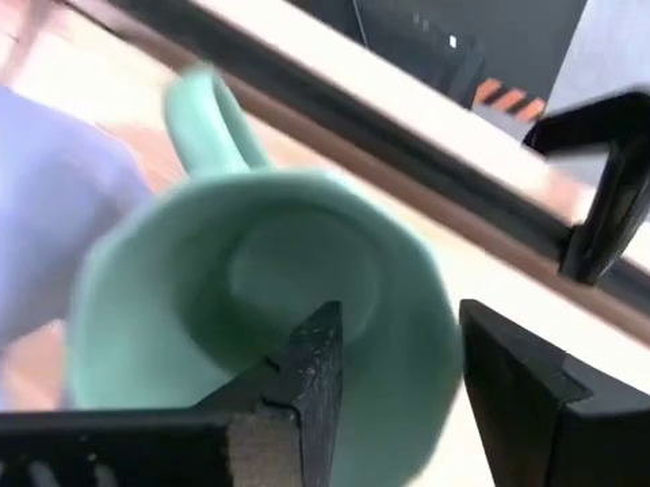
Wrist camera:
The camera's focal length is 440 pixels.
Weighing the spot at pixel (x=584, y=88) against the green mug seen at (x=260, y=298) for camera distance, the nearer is the green mug seen at (x=260, y=298).
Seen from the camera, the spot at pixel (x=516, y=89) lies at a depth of 1041mm.
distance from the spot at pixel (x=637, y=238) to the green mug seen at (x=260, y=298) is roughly 205mm
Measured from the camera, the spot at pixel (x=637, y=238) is 223mm away.
